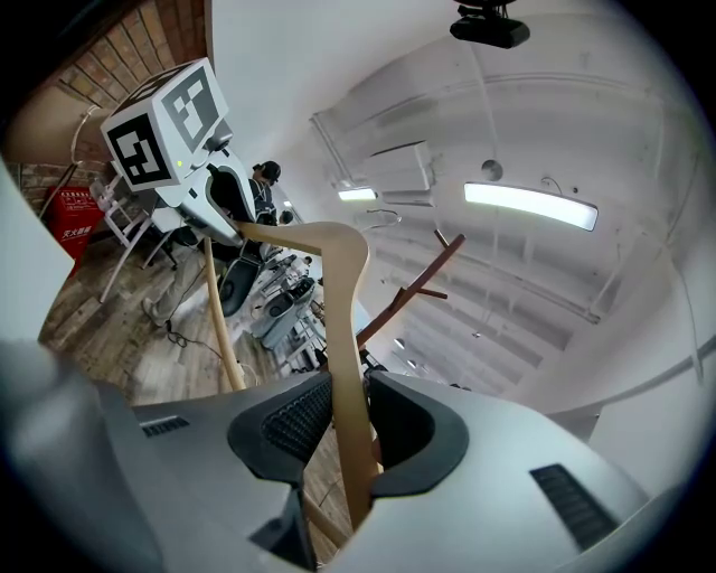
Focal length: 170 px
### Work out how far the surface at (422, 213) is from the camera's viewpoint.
8.9 ft

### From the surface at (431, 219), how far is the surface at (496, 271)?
4.5 ft

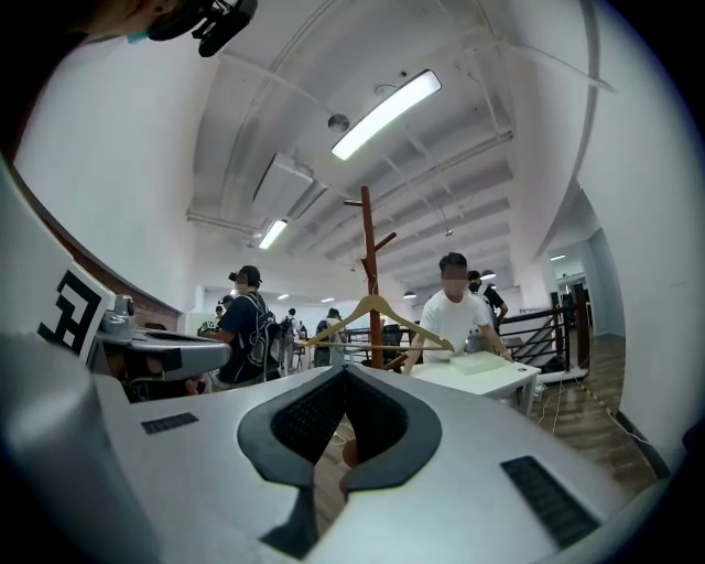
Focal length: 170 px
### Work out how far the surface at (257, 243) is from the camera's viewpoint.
10.1 ft

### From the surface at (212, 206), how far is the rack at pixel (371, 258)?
11.2 ft

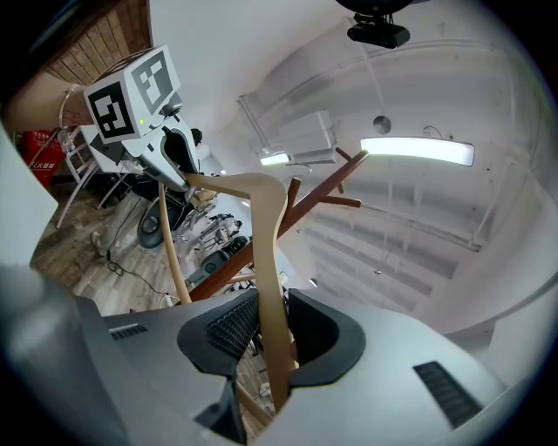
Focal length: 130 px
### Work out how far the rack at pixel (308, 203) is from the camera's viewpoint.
0.9 ft

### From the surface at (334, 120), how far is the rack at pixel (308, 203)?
7.1 ft

